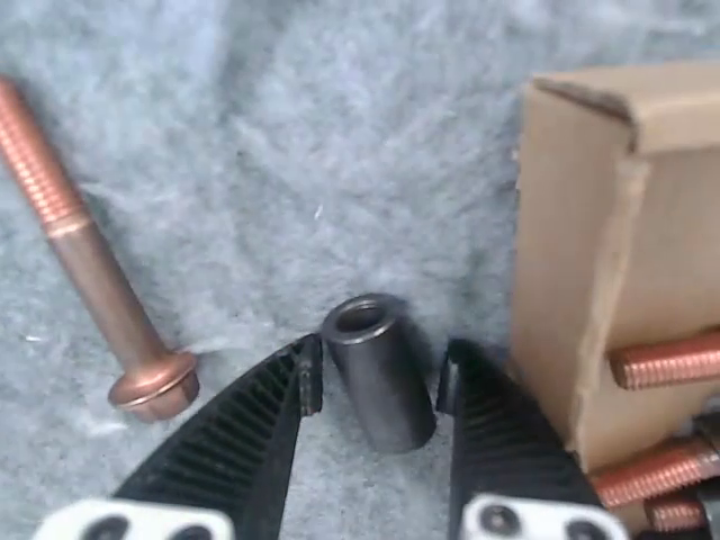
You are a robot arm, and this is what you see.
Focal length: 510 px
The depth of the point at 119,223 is 11.9 cm.
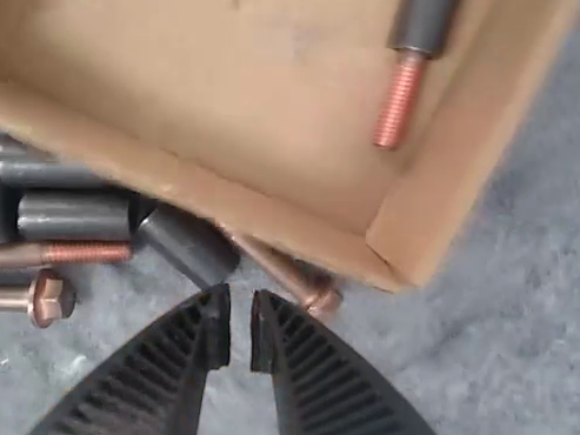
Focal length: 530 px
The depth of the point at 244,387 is 21.9 cm.
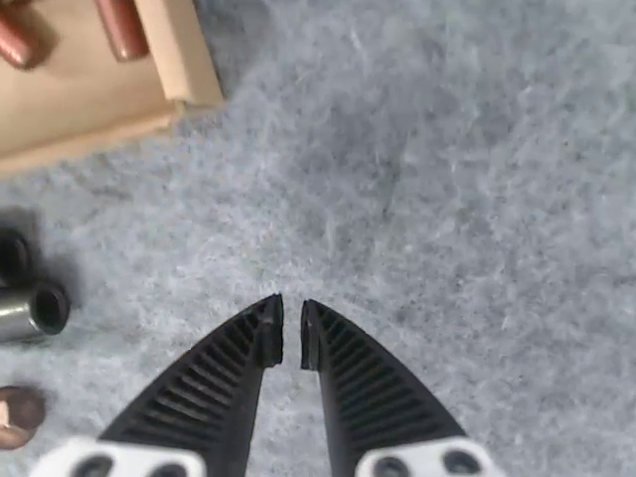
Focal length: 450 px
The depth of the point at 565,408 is 15.2 cm.
